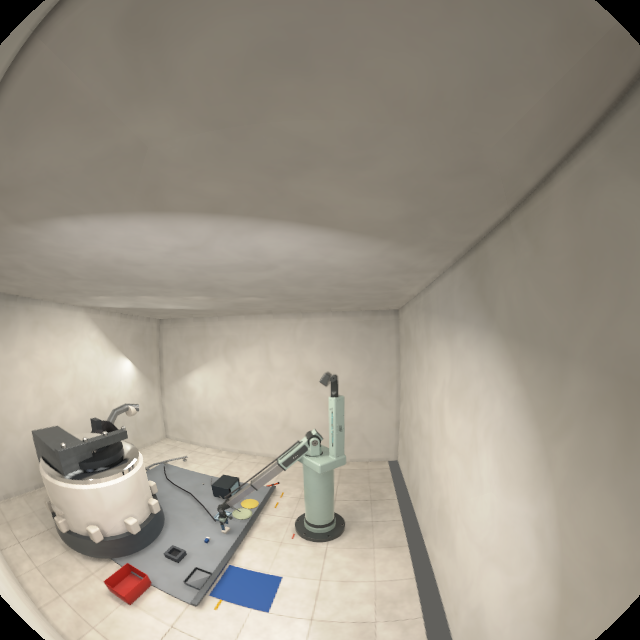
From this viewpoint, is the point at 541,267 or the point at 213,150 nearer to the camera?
the point at 213,150

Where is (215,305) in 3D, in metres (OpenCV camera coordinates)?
(-1.222, -0.170, 2.803)

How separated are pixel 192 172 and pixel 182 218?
0.293 m

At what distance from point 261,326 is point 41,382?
128.35 inches

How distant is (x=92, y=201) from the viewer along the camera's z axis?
0.539m

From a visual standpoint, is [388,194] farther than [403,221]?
No

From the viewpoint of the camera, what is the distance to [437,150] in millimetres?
487

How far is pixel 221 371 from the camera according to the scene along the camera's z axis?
3772mm

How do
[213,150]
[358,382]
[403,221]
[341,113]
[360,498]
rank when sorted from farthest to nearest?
[358,382] > [360,498] > [403,221] > [213,150] > [341,113]

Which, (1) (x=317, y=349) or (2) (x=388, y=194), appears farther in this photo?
(1) (x=317, y=349)

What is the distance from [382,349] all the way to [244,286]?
2.226 metres

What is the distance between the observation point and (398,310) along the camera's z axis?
3485 millimetres

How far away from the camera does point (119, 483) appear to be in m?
1.228

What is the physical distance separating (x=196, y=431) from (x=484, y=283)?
4.508 metres

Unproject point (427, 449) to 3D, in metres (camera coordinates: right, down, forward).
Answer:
(0.933, 1.124, 1.876)

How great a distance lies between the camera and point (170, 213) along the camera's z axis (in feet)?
2.442

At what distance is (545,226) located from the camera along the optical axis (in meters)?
0.533

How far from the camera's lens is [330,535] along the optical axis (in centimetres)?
168.8

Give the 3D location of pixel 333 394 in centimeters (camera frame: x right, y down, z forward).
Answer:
(10.2, 56.4, 187.0)

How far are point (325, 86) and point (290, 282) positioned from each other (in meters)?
1.563

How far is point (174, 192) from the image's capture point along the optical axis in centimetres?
62.7

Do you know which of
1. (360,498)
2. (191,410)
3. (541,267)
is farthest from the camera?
(191,410)

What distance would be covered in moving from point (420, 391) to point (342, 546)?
1.632 meters
